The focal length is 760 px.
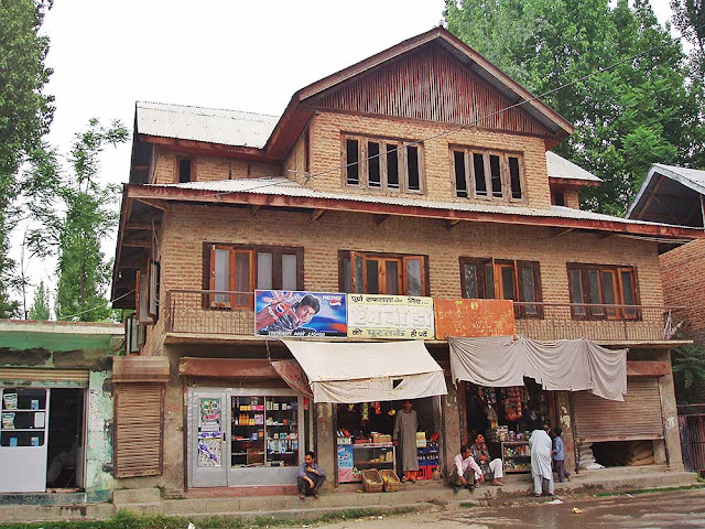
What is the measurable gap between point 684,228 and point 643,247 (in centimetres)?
125

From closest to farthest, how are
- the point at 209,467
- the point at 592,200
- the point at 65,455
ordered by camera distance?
the point at 209,467
the point at 65,455
the point at 592,200

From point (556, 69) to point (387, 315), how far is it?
28627 millimetres

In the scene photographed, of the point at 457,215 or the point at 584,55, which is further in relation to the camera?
the point at 584,55

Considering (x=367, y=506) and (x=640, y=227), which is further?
(x=640, y=227)

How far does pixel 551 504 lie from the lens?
671 inches

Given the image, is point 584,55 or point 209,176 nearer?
point 209,176

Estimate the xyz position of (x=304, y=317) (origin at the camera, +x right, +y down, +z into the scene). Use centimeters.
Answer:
(-104, 116, 1645)

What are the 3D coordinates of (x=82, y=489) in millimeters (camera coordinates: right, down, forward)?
(-5547, 4621, 15492)

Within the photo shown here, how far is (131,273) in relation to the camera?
81.1ft

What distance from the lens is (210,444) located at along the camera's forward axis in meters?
16.0

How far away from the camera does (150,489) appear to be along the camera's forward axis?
1512 centimetres

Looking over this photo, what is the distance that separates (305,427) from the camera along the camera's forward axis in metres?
16.9

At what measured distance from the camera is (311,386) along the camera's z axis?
15164 mm

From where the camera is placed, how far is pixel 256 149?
2123 centimetres

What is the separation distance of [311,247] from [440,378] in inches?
171

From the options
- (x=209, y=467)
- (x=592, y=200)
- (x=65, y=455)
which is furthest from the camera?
(x=592, y=200)

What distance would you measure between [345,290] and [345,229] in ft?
4.92

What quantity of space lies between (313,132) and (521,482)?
32.8 feet

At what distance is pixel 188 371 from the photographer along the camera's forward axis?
51.9 ft

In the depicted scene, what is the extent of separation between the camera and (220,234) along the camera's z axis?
1711 cm

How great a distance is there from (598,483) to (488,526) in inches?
242

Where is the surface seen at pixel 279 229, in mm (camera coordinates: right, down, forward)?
(-1714, -812, 17672)
